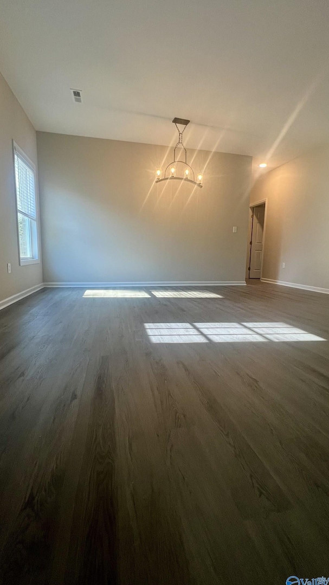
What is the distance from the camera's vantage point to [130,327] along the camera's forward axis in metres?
2.33

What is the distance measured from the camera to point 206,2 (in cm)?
205

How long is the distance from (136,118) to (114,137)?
35.2 inches

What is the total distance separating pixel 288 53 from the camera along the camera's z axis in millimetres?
2573

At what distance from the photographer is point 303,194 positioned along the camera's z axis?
5.30m

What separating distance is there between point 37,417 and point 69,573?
2.08 feet

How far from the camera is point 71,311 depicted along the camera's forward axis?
291 centimetres

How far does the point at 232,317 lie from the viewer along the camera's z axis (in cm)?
279

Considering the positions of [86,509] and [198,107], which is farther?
[198,107]

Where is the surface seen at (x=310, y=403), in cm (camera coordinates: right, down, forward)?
(72, 55, 122)

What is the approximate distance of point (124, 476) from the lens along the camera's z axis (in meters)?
0.80

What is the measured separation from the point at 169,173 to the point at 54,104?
2.35 m

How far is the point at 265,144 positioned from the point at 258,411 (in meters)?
5.29

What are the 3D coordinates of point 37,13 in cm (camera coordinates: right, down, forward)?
(-119, -260, 220)

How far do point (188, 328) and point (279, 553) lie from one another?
1.79 m

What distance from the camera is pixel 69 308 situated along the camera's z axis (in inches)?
120

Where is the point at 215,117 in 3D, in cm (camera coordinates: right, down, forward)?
(82, -280, 383)

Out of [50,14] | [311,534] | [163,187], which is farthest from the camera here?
[163,187]

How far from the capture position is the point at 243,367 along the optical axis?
1.58 m

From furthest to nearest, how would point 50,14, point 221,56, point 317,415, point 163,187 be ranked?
point 163,187, point 221,56, point 50,14, point 317,415

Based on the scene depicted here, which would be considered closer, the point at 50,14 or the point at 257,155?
the point at 50,14

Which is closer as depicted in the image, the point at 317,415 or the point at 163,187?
the point at 317,415

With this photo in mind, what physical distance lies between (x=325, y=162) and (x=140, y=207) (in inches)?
149
